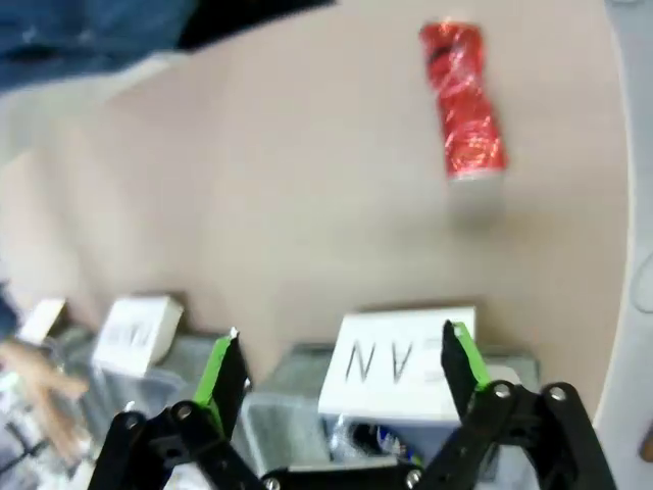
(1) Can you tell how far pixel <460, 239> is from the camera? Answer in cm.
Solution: 27.9 cm.
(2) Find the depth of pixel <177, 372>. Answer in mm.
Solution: 376 mm.
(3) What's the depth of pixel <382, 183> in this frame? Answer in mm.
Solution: 294 mm.
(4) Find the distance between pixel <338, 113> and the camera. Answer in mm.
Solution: 295 mm.
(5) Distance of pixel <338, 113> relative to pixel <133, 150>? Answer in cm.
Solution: 25.3 cm.
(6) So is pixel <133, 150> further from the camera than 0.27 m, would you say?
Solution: Yes.
